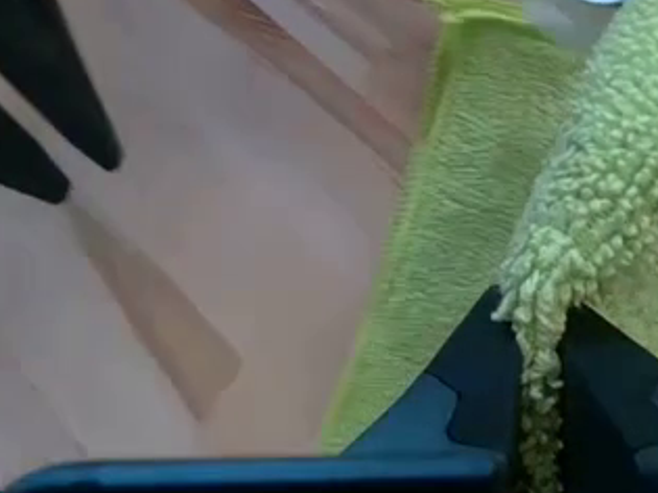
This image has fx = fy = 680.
Distance from camera to the spot at pixel (458, 80) minus distance to the spot at pixel (604, 189): what is it, in centimeters?

8.5 centimeters

Compare the depth of the spot at pixel (151, 180) and the spot at pixel (362, 383). Which is farther?

The spot at pixel (151, 180)

What's the z-distance of the spot at pixel (203, 130) from the camera, in centimeters?

23.3 centimeters

Find the depth of the spot at pixel (226, 404). Measure in centimeters.

23.8 centimeters

What's the camera's distance to the spot at pixel (180, 201), in centimeters?

24.1 centimeters

